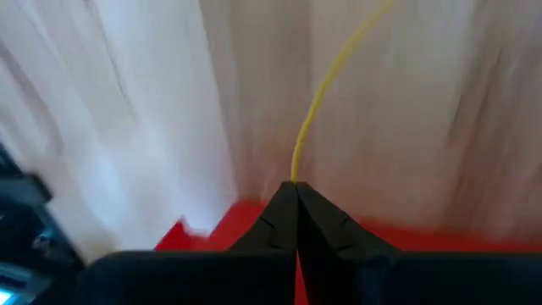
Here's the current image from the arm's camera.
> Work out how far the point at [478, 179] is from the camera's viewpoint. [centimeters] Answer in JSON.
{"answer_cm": 11.6}
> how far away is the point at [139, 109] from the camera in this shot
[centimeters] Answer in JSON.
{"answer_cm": 15.0}
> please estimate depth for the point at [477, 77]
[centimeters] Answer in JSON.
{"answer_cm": 9.7}
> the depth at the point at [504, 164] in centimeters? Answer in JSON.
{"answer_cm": 11.0}
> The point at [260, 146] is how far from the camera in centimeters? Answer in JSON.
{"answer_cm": 14.0}
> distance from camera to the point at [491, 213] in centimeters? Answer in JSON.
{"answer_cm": 12.2}
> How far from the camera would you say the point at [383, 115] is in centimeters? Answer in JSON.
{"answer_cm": 11.4}
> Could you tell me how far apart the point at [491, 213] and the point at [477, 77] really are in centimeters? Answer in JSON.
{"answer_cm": 6.5}
